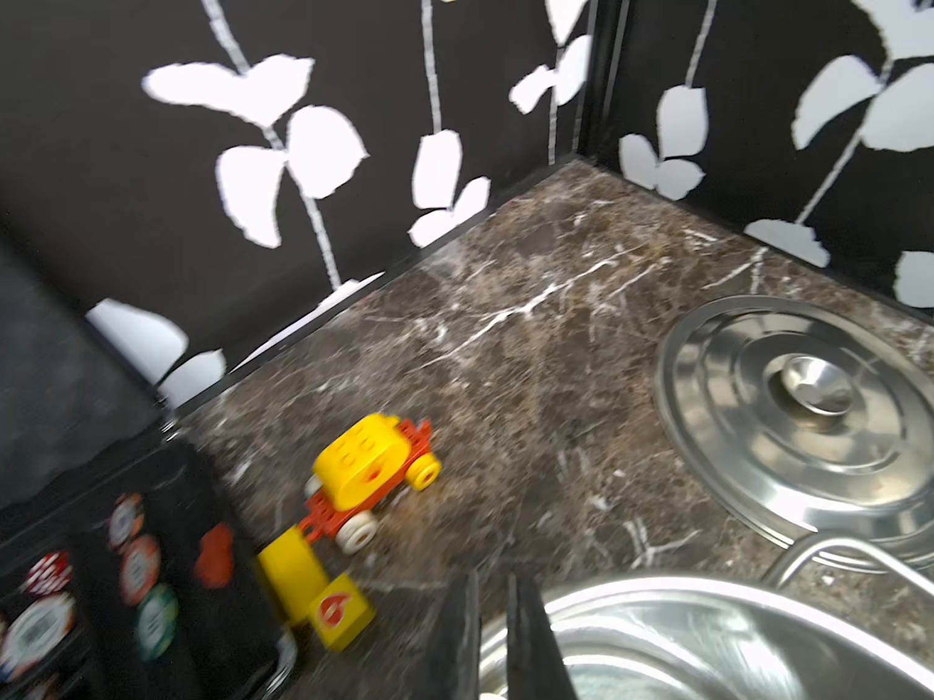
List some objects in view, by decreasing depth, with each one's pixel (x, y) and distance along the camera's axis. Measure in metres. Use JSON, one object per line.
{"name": "white object", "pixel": [799, 241], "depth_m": 0.563}
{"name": "white object", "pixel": [846, 81], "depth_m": 0.447}
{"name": "white object", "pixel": [325, 149], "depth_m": 0.396}
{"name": "white object", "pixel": [248, 177], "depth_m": 0.360}
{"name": "white object", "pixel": [261, 96], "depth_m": 0.336}
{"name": "poker chip", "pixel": [126, 522], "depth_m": 0.307}
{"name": "white object", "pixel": [356, 533], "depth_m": 0.299}
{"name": "yellow toy block", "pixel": [295, 574], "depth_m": 0.293}
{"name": "poker chip", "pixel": [52, 573], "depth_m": 0.290}
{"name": "poker chip", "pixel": [140, 566], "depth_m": 0.288}
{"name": "poker chip", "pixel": [158, 615], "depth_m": 0.270}
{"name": "yellow toy block", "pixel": [340, 612], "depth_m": 0.267}

